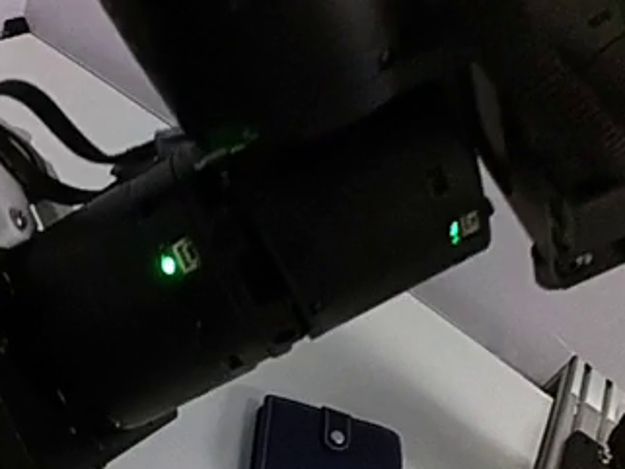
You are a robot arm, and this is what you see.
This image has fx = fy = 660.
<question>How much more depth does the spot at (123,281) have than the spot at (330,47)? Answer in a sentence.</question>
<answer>Subtracting the depth of the spot at (330,47) from that of the spot at (123,281) gives 32 millimeters.</answer>
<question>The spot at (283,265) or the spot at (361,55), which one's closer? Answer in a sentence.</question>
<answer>The nearer to the camera, of the spot at (361,55) and the spot at (283,265), is the spot at (361,55).</answer>
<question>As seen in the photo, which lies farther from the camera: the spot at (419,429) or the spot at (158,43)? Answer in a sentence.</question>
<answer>Checking the spot at (419,429) against the spot at (158,43), the farther from the camera turns out to be the spot at (419,429).</answer>
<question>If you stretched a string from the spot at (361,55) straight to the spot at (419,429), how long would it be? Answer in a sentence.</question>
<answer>The segment joining the spot at (361,55) and the spot at (419,429) has a length of 438 millimeters.</answer>
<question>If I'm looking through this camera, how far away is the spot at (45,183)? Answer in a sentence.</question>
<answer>The spot at (45,183) is at a depth of 162 millimeters.</answer>
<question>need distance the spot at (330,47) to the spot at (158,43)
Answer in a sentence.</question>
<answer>The vector from the spot at (330,47) to the spot at (158,43) has a length of 27 millimeters.</answer>
